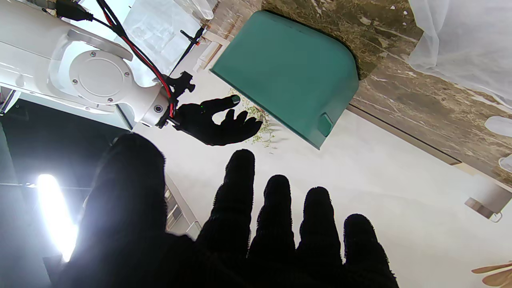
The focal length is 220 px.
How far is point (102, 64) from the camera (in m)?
0.302
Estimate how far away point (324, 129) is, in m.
0.372
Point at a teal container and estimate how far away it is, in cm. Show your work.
Position in the image: (283, 63)
Edge pixels: (264, 109), (320, 32)
Apparent span = √((320 − 264)² + (109 − 32)²) = 95 px
True span ≈ 13.9 cm
Distance from the camera = focal length × true span / apparent span = 220 × 13.9 / 95 = 32.2 cm
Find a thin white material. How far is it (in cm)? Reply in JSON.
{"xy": [461, 53], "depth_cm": 19.0}
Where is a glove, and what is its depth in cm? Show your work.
Position in the image: (235, 130)
Edge pixels: (213, 99), (222, 145)
Apparent span = √((222 − 213)² + (145 − 99)²) = 47 px
True span ≈ 9.0 cm
Distance from the camera = focal length × true span / apparent span = 220 × 9.0 / 47 = 42.1 cm
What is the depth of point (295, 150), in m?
0.709
